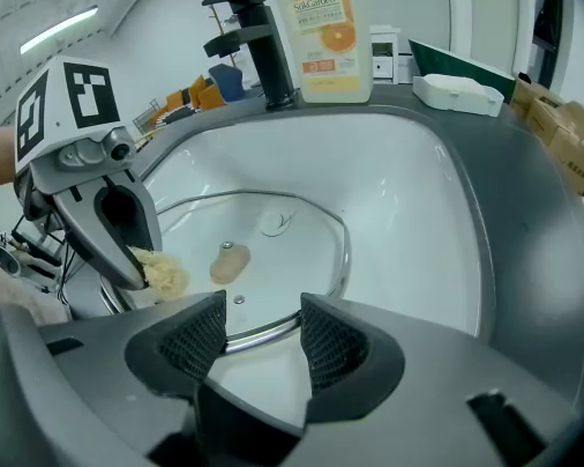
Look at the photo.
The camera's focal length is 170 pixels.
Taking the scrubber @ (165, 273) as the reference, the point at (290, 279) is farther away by twelve centimetres.
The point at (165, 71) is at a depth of two hundred four centimetres.
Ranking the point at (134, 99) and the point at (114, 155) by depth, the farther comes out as the point at (134, 99).
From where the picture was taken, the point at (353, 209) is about twenty-six centimetres away.
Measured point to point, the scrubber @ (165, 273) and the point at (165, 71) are four hundred forty-nine centimetres apart.
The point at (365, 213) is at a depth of twenty-five centimetres.
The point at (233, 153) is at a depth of thirty centimetres.
